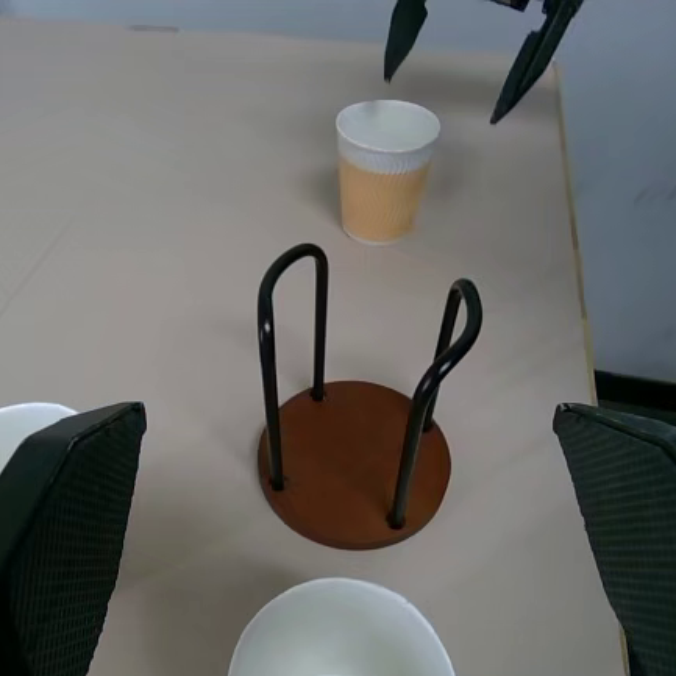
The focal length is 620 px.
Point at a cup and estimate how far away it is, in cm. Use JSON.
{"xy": [338, 667], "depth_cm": 25.9}
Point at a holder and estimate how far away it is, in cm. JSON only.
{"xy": [366, 483], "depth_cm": 32.1}
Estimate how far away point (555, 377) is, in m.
0.371
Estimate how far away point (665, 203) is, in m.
0.842
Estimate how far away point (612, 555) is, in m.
0.087
